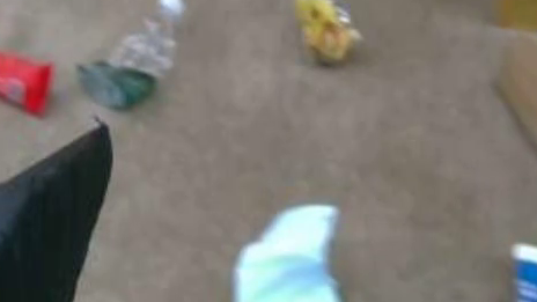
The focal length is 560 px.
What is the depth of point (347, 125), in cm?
66.3
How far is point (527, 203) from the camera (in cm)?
58.7
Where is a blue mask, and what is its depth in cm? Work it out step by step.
Location: (289, 292)
Endpoints: (233, 299), (338, 288)
Size in the image = √((338 - 233)² + (299 - 288)²) = 106 px
Physical size ≈ 9.2 cm
Distance = focal length × physical size / size in the image = 560 × 9.2 / 106 = 48.6 cm
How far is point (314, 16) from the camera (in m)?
0.736
